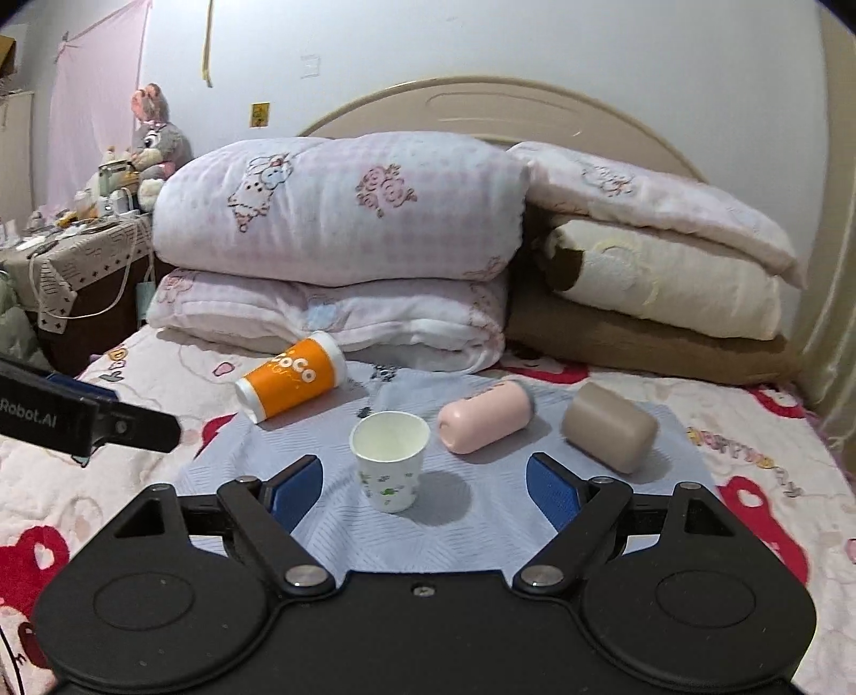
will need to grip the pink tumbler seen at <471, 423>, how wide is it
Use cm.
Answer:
Maybe 5.4 centimeters.
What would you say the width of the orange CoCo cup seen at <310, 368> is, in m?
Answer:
0.066 meters
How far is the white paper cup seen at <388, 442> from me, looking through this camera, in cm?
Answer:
35.9 centimeters from the camera.
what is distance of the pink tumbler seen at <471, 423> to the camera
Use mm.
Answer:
That's 411 millimeters.
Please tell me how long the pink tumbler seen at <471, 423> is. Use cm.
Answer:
I'd put the pink tumbler seen at <471, 423> at 11.4 centimeters.
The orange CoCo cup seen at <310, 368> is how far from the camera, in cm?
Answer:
Close to 47.1 centimeters.
